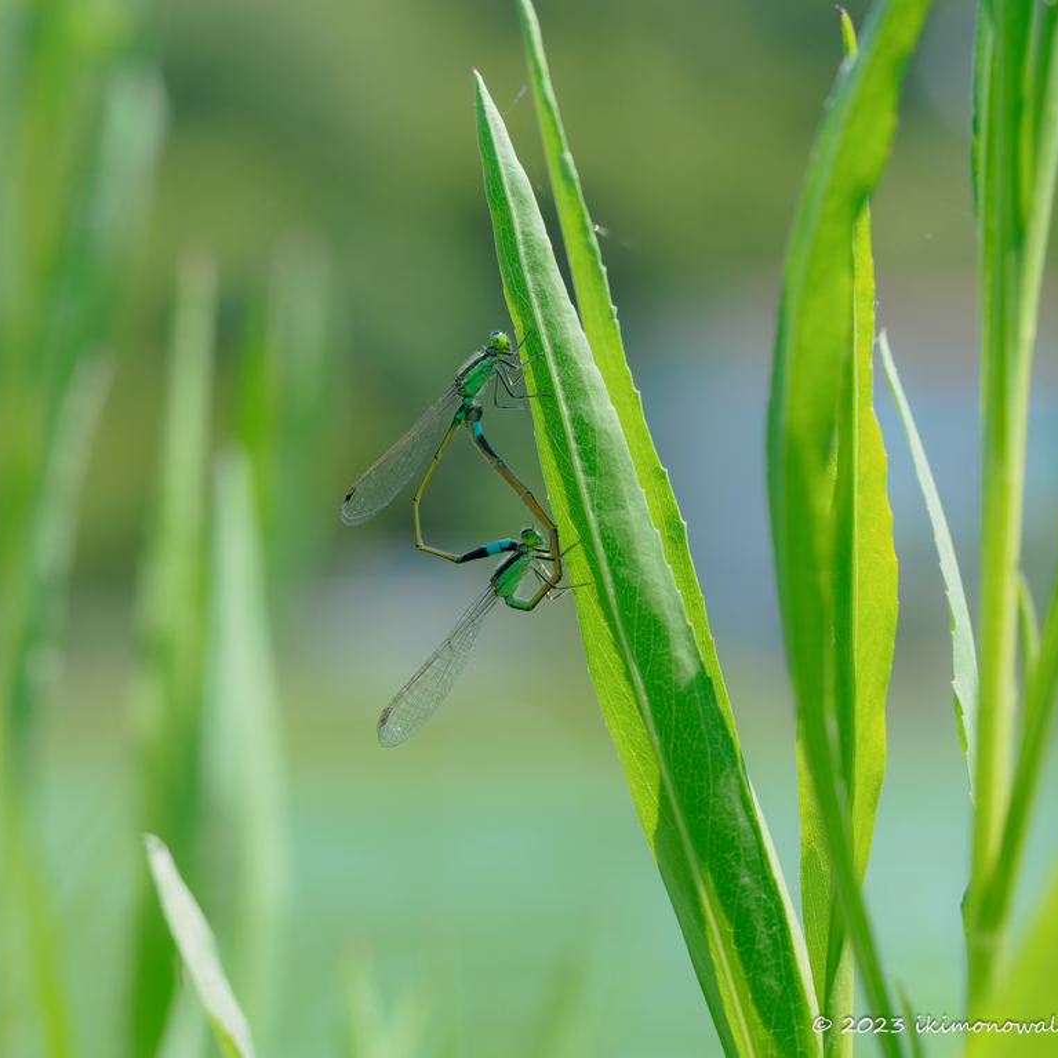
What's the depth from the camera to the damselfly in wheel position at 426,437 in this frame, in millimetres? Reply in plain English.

The damselfly in wheel position at 426,437 sits 154 millimetres from the camera.

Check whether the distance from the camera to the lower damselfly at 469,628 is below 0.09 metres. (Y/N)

N.

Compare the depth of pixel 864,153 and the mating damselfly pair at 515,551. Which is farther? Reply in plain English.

Measured from the camera, the farther of pixel 864,153 and the mating damselfly pair at 515,551 is the mating damselfly pair at 515,551.

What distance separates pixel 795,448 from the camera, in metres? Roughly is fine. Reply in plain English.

From the viewpoint of this photo, pixel 795,448 is 0.07 metres away.

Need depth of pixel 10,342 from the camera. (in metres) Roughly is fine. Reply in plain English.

Pixel 10,342 lies at roughly 0.11 metres from the camera.

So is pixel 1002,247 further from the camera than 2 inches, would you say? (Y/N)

Y.

